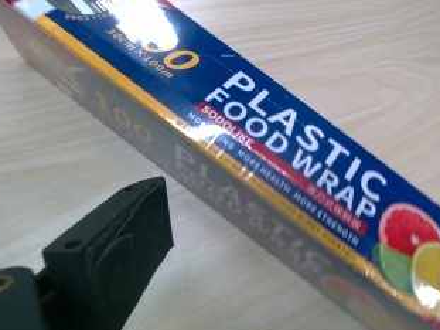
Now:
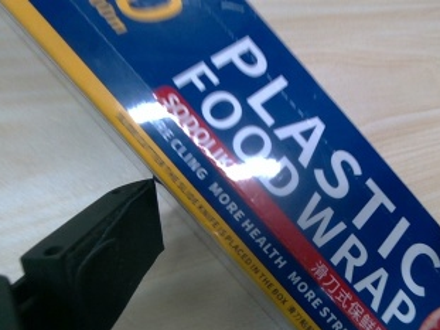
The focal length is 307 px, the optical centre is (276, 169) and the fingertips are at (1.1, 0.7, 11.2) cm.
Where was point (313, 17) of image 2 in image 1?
[275, 59]
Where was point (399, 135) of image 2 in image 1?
[353, 128]
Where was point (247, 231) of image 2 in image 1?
[264, 174]
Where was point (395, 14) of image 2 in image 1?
[331, 49]
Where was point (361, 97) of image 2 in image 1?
[319, 106]
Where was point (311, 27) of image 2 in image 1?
[275, 66]
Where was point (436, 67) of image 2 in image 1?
[368, 78]
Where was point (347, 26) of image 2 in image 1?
[299, 61]
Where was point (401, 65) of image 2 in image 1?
[343, 81]
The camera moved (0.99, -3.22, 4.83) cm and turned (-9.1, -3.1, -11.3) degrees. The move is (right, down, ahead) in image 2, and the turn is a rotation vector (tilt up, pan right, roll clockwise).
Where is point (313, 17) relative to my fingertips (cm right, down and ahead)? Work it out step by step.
In image 1: (275, 59)
Lens distortion: small
With the camera's turn undone = (275, 59) rotated by (9.1, 3.1, 11.3) degrees = (320, 4)
Parallax in y = 4 - 17 = -13 px
Pixels from centre = 4 - 169 = -165 px
Depth = (focal length * move down - pixels from centre * move ahead) / parallax = (307 * (-3.22) - (-165) * 4.83) / (-13) = (-988.54 - (-796.95)) / (-13) = -191.59 / (-13) = 14.7 cm
Right of the camera = (x - centre x) * depth / focal length = (313 - 276) * 14.7 / 307 = 1.8 cm
Down from the camera = (y - centre y) * depth / focal length = (17 - 169) * 14.7 / 307 = -7.3 cm
Offset = (right, down, depth) - fingertips = (1.8, -7.3, 14.7) - (1.1, 0.7, 11.2) = (0.7, -8.0, 3.5) cm
Is that point where the fingertips would close? no
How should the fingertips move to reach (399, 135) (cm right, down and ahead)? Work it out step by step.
In image 1: (353, 128)
Lens distortion: small
With the camera's turn undone = (353, 128) rotated by (9.1, 3.1, 11.3) degrees = (385, 95)
Parallax in y = 95 - 135 = -40 px
Pixels from centre = 95 - 169 = -74 px
Depth = (focal length * move down - pixels from centre * move ahead) / parallax = (307 * (-3.22) - (-74) * 4.83) / (-40) = (-988.54 - (-357.42)) / (-40) = -631.12 / (-40) = 15.8 cm
Right of the camera = (x - centre x) * depth / focal length = (399 - 276) * 15.8 / 307 = 6.3 cm
Down from the camera = (y - centre y) * depth / focal length = (135 - 169) * 15.8 / 307 = -1.7 cm
Offset = (right, down, depth) - fingertips = (6.3, -1.7, 15.8) - (1.1, 0.7, 11.2) = (5.2, -2.4, 4.6) cm
Is that point where the fingertips would close? no
